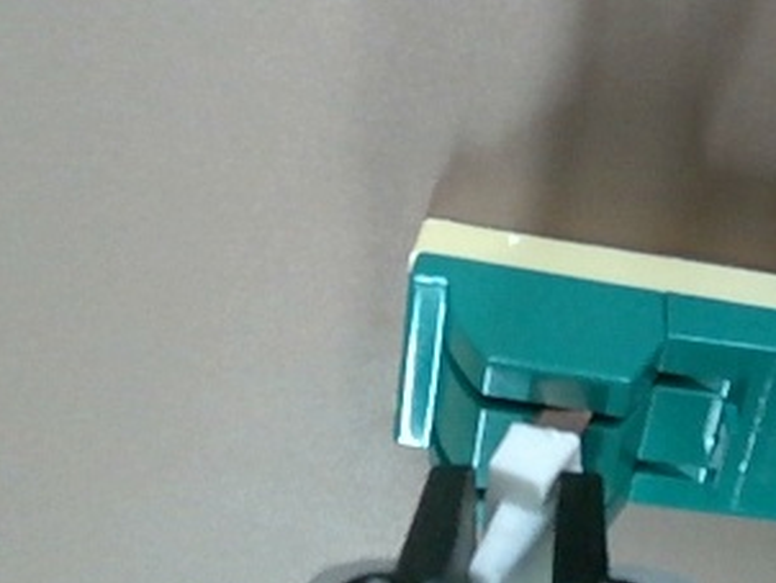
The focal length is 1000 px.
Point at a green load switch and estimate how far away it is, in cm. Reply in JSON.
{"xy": [751, 394], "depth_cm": 19.3}
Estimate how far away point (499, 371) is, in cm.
17.8
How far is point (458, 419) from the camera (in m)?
0.188
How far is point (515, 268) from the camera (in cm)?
20.2
